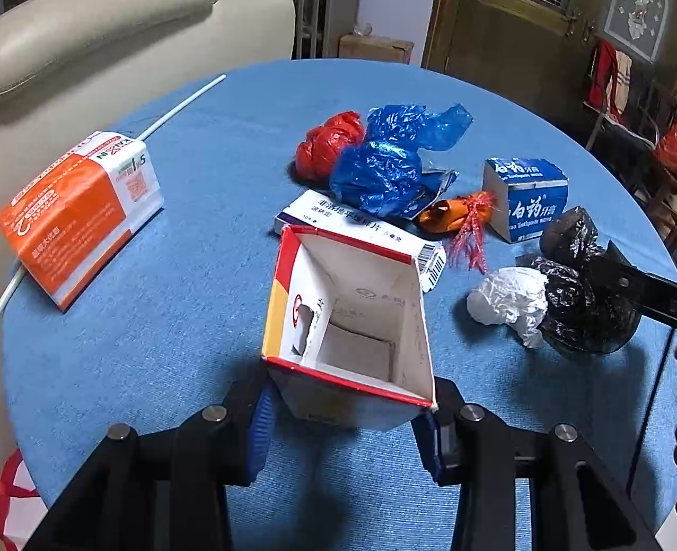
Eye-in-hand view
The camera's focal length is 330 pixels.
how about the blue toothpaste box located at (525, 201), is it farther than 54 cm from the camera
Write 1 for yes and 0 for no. 0
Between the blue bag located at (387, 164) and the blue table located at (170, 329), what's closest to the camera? I'd say the blue table.
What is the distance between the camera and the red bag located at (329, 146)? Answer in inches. 9.8 in or so.
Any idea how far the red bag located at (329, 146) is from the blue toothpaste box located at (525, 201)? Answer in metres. Close to 0.170 m.
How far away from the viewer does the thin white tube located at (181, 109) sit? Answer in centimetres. Its depth is about 38.1 cm.
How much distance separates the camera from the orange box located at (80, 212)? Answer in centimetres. About 16.5 cm from the camera.
